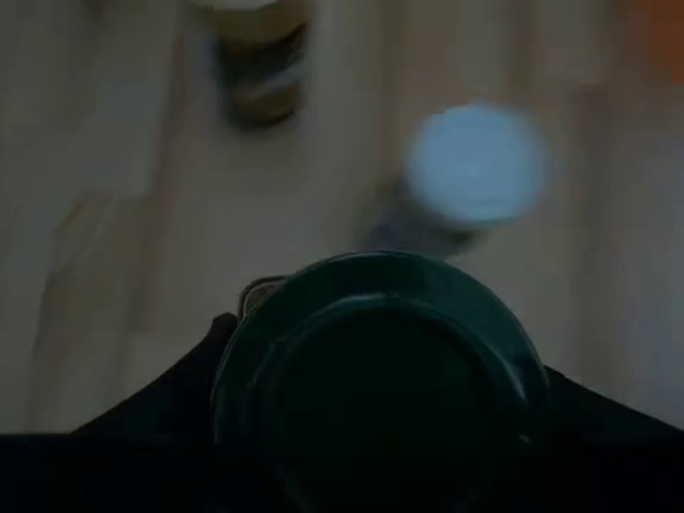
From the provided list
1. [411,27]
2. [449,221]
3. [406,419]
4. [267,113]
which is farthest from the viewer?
[411,27]

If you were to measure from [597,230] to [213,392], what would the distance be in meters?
0.286

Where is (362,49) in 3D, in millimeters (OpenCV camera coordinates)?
(13, -132, 297)

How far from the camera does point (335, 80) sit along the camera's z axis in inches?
11.42

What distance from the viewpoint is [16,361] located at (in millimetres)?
233

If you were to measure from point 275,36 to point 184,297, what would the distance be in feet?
0.465

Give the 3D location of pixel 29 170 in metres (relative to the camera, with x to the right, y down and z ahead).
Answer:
(-0.179, -0.049, 0.254)

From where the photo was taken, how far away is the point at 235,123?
0.275 m

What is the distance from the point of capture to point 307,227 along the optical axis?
10.56 inches

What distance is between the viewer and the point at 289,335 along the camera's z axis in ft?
0.216

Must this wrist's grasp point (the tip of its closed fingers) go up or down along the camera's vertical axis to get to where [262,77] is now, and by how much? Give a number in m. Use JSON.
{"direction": "up", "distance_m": 0.102}

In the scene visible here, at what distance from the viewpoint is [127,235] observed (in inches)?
9.99

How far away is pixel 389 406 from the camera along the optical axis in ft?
0.214

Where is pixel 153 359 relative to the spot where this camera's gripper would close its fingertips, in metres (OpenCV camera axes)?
(-0.105, 0.036, 0.133)

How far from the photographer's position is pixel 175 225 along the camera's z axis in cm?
25.9

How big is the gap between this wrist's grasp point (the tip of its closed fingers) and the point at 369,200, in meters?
0.176

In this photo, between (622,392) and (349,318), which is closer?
(349,318)

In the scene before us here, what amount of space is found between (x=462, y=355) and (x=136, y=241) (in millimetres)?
231

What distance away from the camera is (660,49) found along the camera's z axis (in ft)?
1.065

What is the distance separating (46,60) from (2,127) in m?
0.049

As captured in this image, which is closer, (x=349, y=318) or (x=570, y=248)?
(x=349, y=318)

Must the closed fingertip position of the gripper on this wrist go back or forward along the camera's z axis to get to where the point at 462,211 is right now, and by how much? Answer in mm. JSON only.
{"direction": "forward", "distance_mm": 59}

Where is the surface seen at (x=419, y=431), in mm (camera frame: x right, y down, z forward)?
(11, 24, 65)

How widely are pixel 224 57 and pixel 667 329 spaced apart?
11.34 inches

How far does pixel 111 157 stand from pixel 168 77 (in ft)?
0.198

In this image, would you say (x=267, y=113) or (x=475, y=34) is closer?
(x=267, y=113)

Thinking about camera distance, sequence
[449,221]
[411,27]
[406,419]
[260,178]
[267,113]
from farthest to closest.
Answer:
[411,27] > [260,178] > [267,113] > [449,221] > [406,419]
